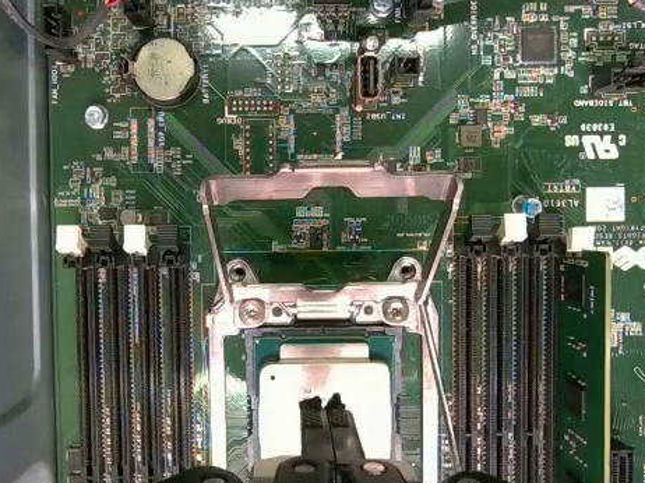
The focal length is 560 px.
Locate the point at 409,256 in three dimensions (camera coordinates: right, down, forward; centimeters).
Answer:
(2.9, 0.5, 18.5)

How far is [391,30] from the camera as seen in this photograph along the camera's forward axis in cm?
18.2

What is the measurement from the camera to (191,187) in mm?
181

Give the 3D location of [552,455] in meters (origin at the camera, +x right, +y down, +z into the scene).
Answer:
(0.075, 0.070, 0.185)

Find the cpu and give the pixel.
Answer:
(284, 411)

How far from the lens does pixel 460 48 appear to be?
0.184m

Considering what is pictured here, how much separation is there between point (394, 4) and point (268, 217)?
0.081 metres

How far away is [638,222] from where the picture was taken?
18.9cm

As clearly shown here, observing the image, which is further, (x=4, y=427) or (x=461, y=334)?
(x=461, y=334)

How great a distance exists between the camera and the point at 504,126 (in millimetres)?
185

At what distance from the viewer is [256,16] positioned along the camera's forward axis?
0.591ft

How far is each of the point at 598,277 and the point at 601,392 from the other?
3.2 centimetres

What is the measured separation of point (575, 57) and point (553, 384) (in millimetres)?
108

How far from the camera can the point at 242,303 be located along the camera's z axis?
7.00 inches

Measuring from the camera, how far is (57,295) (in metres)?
0.178

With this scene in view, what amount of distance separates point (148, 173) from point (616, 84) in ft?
0.503

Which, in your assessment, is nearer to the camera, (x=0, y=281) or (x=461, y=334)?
(x=0, y=281)

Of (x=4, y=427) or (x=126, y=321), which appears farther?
(x=126, y=321)
